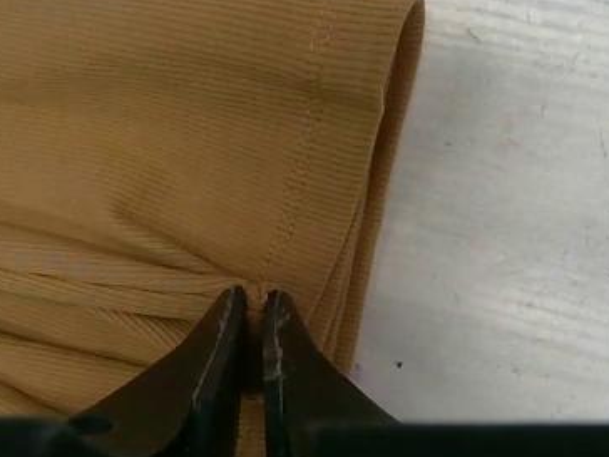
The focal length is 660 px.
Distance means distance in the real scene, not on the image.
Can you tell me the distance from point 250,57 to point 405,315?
0.240 feet

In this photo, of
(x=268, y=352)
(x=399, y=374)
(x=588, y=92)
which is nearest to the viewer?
(x=268, y=352)

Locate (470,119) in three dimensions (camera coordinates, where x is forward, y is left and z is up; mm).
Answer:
(152, -38, 25)

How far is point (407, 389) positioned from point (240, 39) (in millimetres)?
96

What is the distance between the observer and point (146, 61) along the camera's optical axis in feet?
0.496

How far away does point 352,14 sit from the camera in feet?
0.452

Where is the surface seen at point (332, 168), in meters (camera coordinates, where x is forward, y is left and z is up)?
(0.150, -0.006, 0.014)

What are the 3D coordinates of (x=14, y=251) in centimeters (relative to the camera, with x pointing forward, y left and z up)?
(16.9, 7.6, -0.6)

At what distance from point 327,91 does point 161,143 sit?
4.4 centimetres

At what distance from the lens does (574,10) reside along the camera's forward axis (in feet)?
0.471

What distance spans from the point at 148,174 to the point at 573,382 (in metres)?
0.115

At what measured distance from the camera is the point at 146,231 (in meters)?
0.162

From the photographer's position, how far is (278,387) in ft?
0.295

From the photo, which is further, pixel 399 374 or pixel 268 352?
pixel 399 374

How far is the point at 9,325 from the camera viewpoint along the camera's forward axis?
0.175 metres

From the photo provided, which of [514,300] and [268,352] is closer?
[268,352]

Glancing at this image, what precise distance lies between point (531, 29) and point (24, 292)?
0.458 feet

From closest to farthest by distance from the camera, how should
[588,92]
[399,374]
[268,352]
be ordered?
[268,352]
[588,92]
[399,374]

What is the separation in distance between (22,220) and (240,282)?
0.061 metres

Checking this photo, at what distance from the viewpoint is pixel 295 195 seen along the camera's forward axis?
152 mm

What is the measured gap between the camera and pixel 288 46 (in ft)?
0.464

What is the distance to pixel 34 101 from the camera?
0.541ft

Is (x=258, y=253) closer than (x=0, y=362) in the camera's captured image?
Yes
